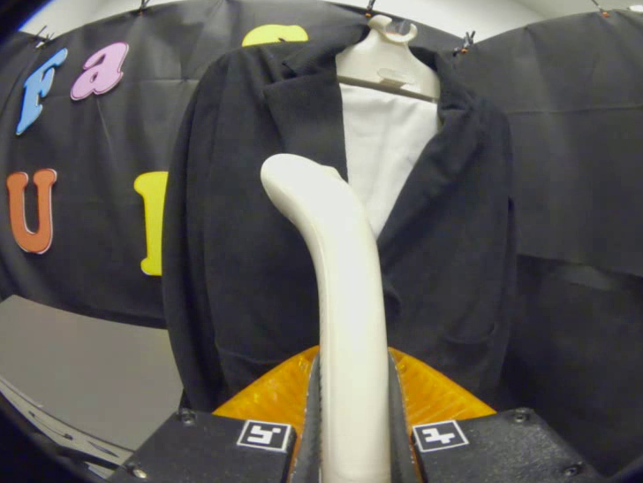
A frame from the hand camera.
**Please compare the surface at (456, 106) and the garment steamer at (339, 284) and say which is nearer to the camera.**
Looks like the garment steamer at (339, 284).

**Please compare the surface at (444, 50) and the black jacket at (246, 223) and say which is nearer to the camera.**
Looks like the black jacket at (246, 223).

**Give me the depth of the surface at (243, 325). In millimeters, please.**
About 256 millimeters from the camera.

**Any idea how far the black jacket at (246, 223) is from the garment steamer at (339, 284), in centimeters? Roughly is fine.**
Close to 16 centimeters.

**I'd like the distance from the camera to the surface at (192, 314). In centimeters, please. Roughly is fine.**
It's 28 centimeters away.

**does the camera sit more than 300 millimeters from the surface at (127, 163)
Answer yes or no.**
Yes.

